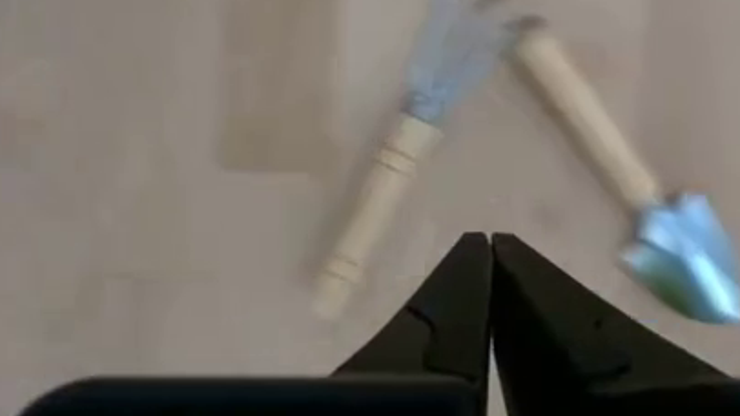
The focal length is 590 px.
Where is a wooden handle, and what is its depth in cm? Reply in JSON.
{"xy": [414, 135], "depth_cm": 26.5}
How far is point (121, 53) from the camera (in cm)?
24.3
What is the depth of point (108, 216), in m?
0.247
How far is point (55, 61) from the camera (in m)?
0.240
